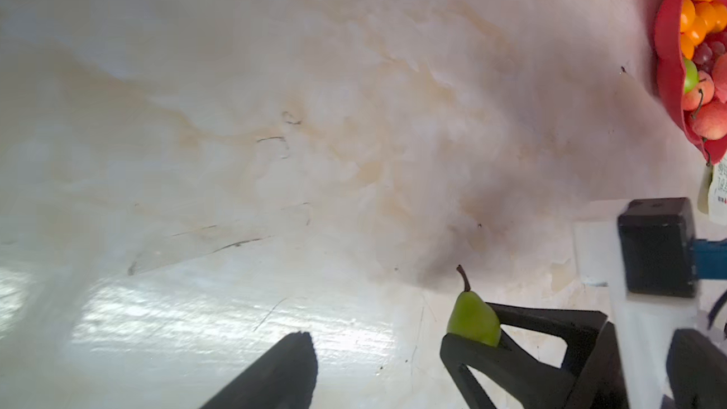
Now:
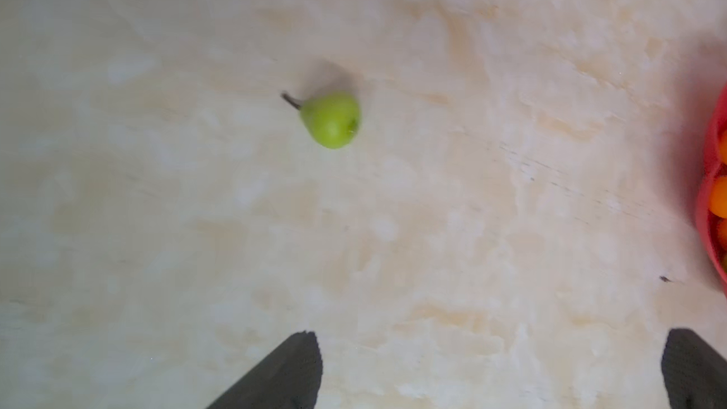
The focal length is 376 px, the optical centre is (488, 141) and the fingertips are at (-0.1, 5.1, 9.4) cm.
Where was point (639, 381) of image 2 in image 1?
[593, 142]
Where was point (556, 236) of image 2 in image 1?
out of view
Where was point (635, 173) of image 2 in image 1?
out of view
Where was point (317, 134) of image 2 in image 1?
out of view
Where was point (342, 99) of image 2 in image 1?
out of view
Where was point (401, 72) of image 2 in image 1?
out of view
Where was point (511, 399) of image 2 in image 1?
[512, 118]
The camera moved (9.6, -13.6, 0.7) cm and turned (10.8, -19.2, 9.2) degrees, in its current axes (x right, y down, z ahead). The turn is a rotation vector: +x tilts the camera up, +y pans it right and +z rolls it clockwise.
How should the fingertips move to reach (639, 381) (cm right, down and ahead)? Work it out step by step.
In image 1: (593, 142)
Lens distortion: small, but non-square pixels can throw off triangulation
Depth ≈ 28.8 cm
Right of the camera ≈ 11.6 cm
Down from the camera ≈ 17.2 cm
Offset = (right, down, depth) - fingertips = (11.6, 17.2, 28.8) - (-0.1, 5.1, 9.4) = (11.7, 12.1, 19.4) cm
If I closed now, would that point be between the fingertips? no
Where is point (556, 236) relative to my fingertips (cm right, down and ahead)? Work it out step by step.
In image 1: out of view, so can't triangulate
Depth ≈ 27.5 cm
Right of the camera ≈ 5.0 cm
Down from the camera ≈ 6.5 cm
Offset = (right, down, depth) - fingertips = (5.0, 6.5, 27.5) - (-0.1, 5.1, 9.4) = (5.1, 1.4, 18.1) cm
If I closed now, would that point be between the fingertips? no
